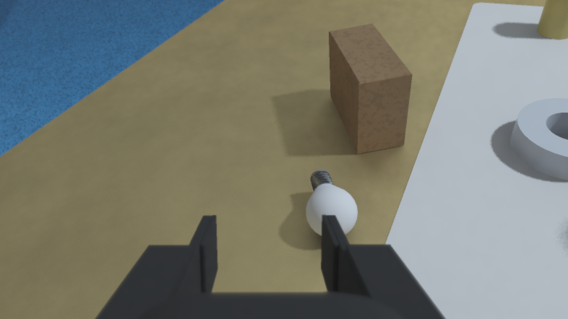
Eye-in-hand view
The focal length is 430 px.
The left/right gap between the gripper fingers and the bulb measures 36 millimetres right.
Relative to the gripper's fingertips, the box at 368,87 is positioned 67 millimetres right, 61 millimetres up and 124 millimetres forward.
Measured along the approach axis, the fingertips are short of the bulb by 78 millimetres.
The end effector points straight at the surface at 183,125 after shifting 76 millimetres left and 26 millimetres up.
